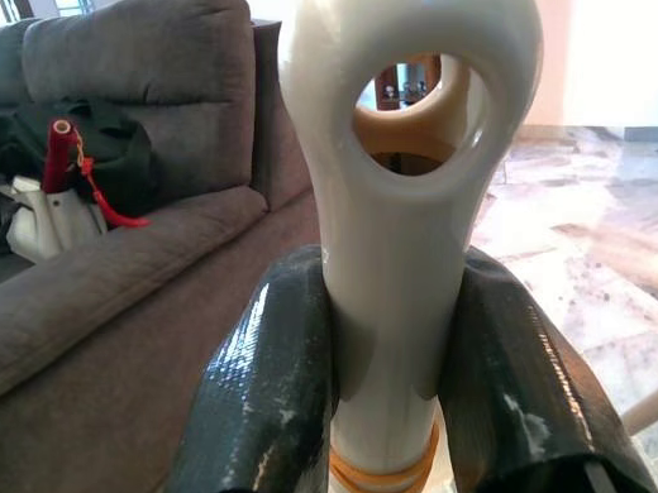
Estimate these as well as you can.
Q: For point (x=125, y=244) and point (x=329, y=213), which is farther from the camera?
Options: point (x=329, y=213) | point (x=125, y=244)
A: point (x=125, y=244)
Q: I'd like the distance from the camera to point (x=162, y=262).
Options: 437 mm | 883 mm
A: 883 mm
Q: Could you work out the distance between point (x=329, y=213) and point (x=8, y=237)?
Options: 567 mm | 267 mm | 1208 mm
A: 1208 mm
